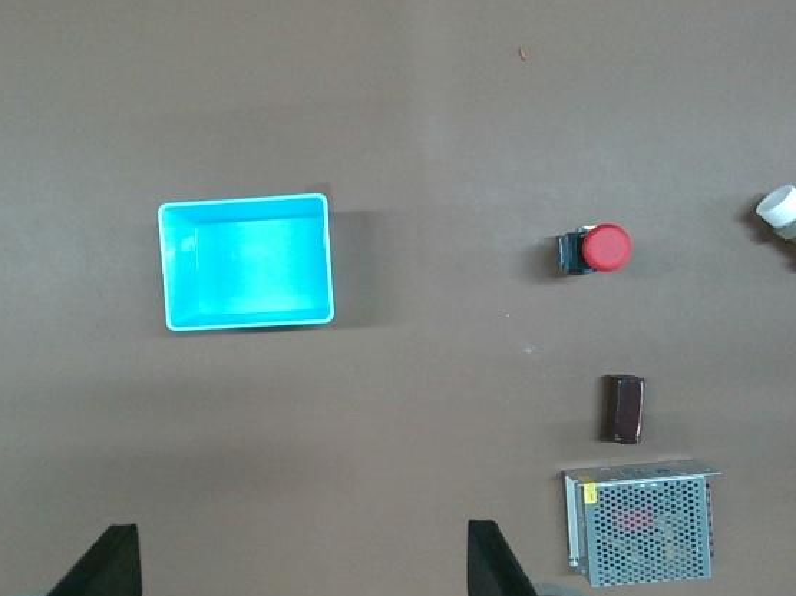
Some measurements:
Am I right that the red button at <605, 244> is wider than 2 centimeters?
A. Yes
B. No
A
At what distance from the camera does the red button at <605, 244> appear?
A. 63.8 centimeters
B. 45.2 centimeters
B
